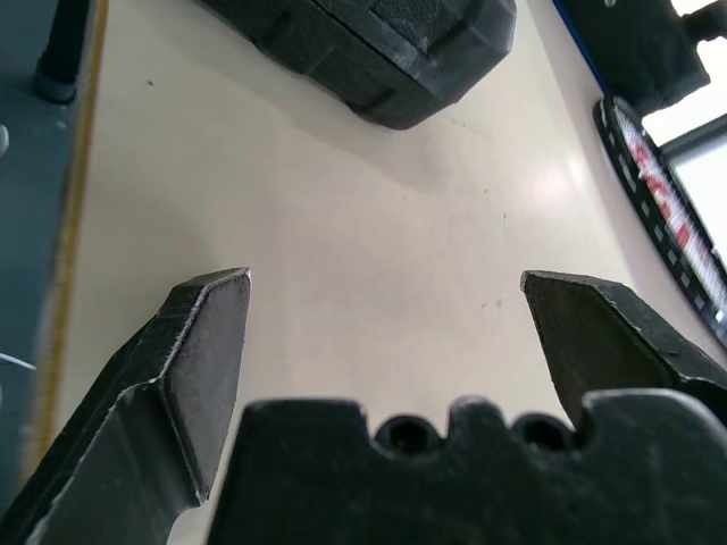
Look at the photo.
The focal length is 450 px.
(1) What distance separates the spot at (517,242) from the camera in cm? Digits only.
Solution: 21.7
(2) What distance separates the spot at (320,325) from the camera in cm? Digits only.
Solution: 12.5
(3) What distance separates the spot at (500,47) from the camera in cm? Digits only.
Solution: 15.5
(4) What distance separates the spot at (385,112) from the camera in cm? Digits only.
Solution: 17.6
